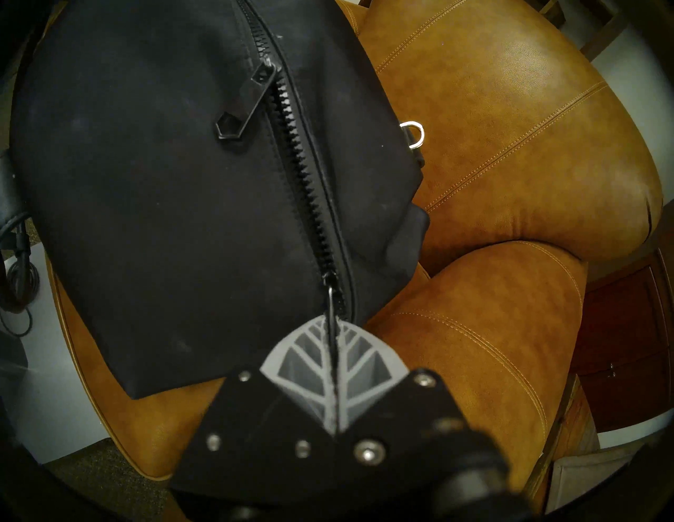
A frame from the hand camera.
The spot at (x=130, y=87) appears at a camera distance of 3.8 inches.
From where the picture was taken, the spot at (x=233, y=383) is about 2.9 inches away.
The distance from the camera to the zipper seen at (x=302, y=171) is 4.6 inches.
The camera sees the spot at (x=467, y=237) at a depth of 18.3 inches.
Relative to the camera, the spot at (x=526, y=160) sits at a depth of 14.8 inches.
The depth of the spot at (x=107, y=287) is 4.4 inches.
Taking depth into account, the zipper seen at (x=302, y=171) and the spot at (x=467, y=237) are 17.2 inches apart.
